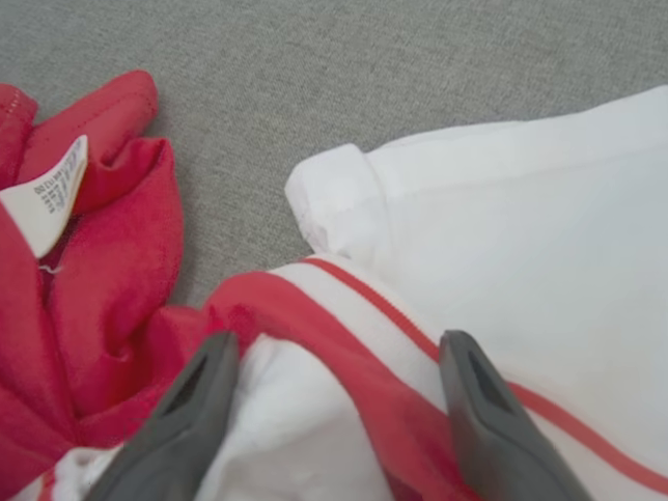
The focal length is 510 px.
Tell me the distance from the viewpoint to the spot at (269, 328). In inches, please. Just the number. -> 4.3
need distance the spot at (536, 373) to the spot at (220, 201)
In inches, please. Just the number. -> 4.1
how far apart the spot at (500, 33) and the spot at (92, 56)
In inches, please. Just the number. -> 6.0
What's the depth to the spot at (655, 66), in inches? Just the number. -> 6.3
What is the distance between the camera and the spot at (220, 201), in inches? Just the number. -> 6.3
